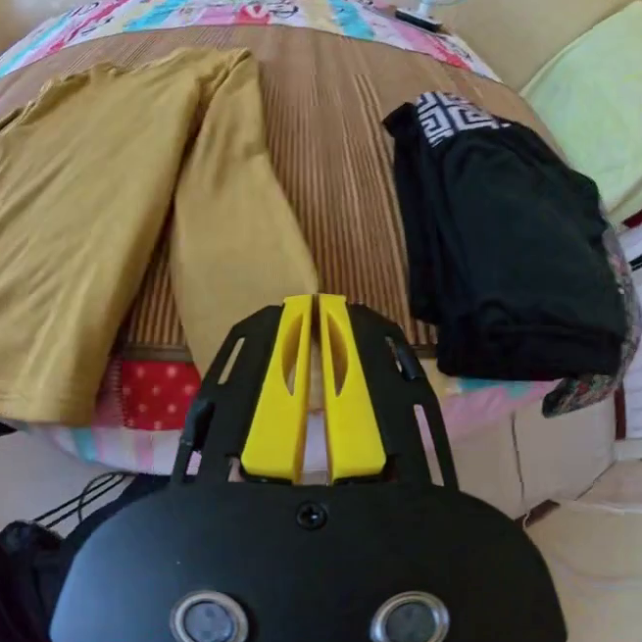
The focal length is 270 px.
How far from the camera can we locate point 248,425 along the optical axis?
0.223 feet

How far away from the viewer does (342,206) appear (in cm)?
29.7

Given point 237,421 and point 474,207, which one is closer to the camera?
point 237,421

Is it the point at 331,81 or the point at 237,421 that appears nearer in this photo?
the point at 237,421

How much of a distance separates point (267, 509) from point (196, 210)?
0.272 metres

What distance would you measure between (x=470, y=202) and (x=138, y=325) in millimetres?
326

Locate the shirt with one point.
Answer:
(66,236)

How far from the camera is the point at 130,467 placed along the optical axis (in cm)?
18.7

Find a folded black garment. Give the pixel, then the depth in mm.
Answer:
(507, 245), 196 mm

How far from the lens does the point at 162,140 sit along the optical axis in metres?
0.251

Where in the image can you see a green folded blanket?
(634, 108)

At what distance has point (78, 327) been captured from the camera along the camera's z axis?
16.8 cm

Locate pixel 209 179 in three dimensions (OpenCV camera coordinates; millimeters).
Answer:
(-122, -153, 261)

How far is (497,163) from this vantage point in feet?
0.741

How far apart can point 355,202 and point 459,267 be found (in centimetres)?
14.4

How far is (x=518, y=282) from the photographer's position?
181mm

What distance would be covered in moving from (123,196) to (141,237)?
6.7cm

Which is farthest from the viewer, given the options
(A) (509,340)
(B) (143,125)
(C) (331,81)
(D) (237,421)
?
(C) (331,81)

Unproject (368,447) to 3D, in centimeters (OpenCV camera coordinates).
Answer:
(1.2, 3.2, 6.5)

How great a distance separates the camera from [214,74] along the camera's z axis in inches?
12.67

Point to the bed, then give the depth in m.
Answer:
(335, 167), 0.312 m
